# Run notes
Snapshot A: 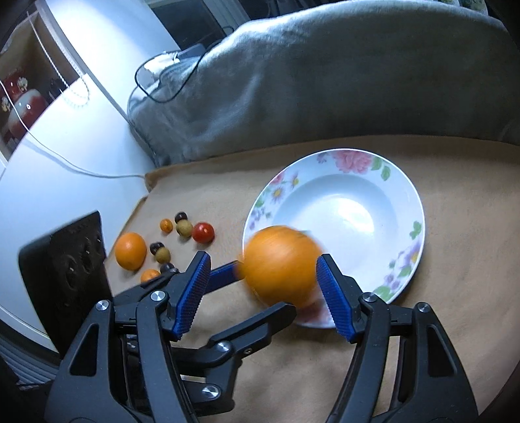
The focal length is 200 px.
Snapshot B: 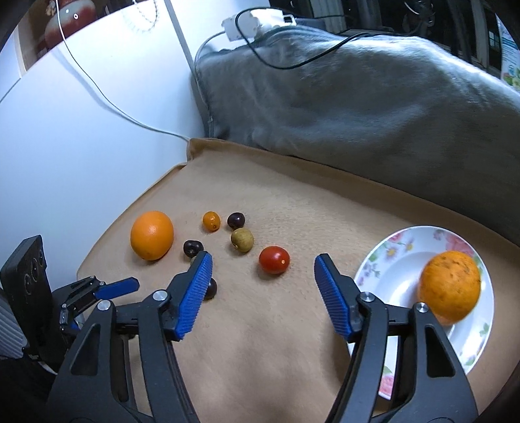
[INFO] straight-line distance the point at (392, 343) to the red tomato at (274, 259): 150 mm
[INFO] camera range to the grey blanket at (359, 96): 173 mm
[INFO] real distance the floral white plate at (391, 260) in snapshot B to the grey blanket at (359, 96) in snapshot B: 175 mm
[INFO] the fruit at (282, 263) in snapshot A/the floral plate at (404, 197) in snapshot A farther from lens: The floral plate
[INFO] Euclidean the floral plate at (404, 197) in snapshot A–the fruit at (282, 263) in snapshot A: 130 mm
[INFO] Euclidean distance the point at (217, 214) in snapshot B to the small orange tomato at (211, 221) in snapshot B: 14 mm
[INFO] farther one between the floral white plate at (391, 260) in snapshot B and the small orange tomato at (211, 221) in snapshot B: The small orange tomato
